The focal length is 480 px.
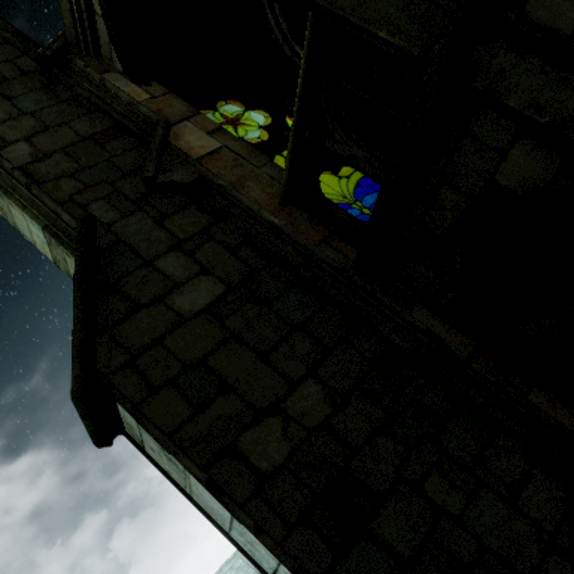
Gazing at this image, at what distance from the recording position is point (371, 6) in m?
4.01

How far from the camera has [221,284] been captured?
203 inches

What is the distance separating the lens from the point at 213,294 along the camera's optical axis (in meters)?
5.05

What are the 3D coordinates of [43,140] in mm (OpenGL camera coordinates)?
(-3029, 1748, -6309)

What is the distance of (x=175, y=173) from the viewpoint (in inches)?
234

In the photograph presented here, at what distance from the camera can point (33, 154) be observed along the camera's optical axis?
613cm

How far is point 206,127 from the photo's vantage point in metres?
6.73

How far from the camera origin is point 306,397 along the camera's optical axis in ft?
14.4

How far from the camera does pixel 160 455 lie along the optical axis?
4.34 meters

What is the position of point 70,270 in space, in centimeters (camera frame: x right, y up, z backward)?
(-254, 14, -570)

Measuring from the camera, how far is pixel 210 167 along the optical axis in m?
6.18
